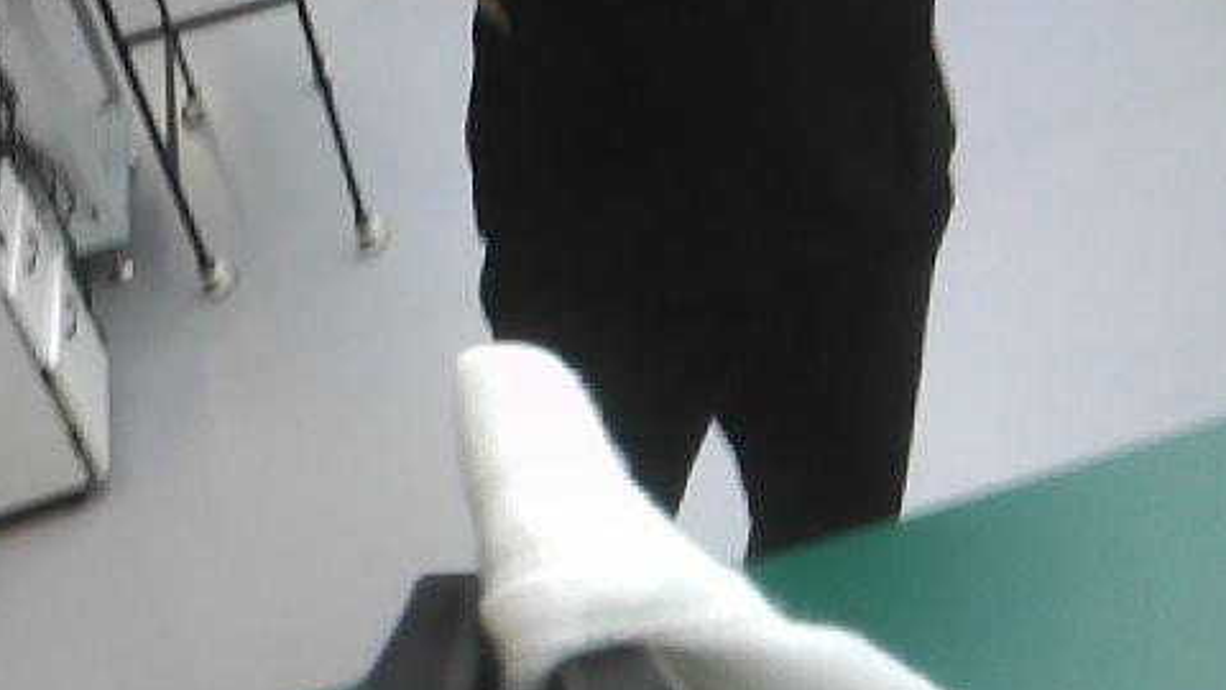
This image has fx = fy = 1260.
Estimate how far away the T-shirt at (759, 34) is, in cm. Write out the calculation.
Real size ≈ 29.2 cm
Edges: (476, 34), (930, 34)
Apparent size = 930 − 476 = 454 px
Depth = focal length × real size / apparent size = 1260 × 29.2 / 454 = 81.0 cm
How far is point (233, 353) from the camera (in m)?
2.654
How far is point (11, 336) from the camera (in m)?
2.177
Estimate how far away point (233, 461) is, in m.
2.373
